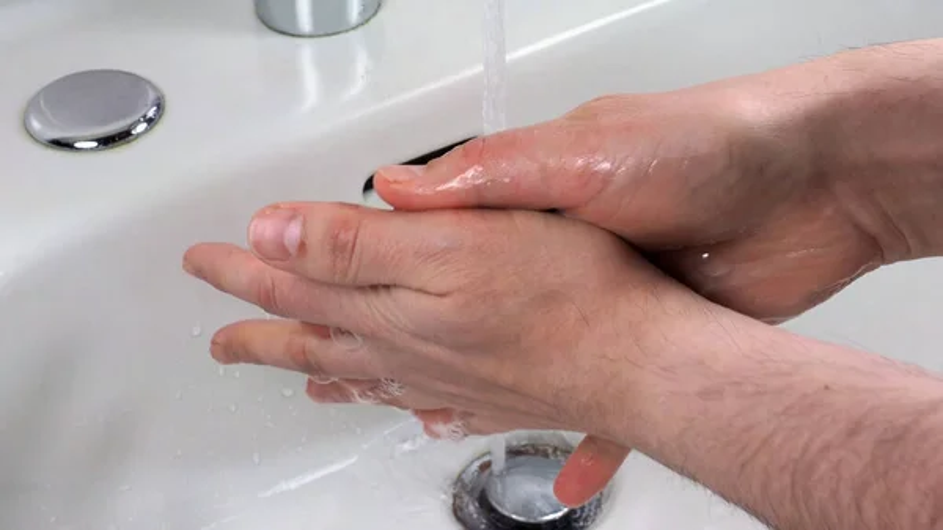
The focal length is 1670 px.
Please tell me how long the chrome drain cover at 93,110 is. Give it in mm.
50 millimeters

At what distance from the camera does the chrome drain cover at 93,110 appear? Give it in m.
0.596 meters

